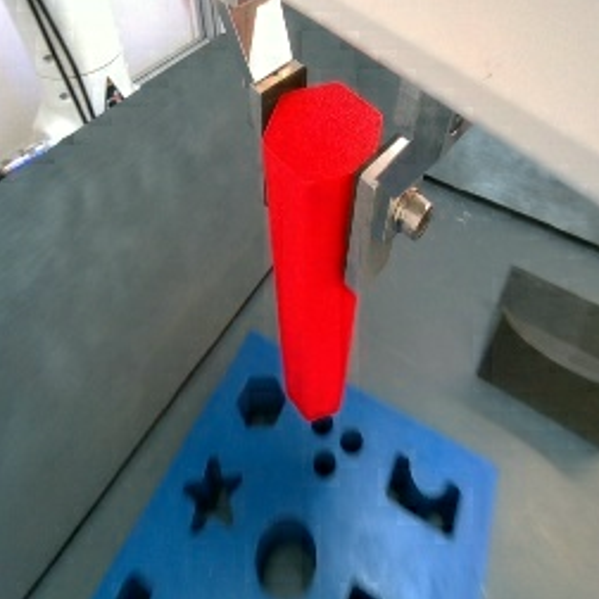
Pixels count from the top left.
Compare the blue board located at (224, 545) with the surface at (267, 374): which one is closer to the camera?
The blue board located at (224, 545).
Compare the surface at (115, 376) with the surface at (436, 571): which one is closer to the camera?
The surface at (436, 571).
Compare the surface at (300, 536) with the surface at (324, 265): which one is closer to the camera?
The surface at (324, 265).
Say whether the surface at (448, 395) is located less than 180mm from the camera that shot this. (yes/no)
No.
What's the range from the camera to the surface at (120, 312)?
352mm.
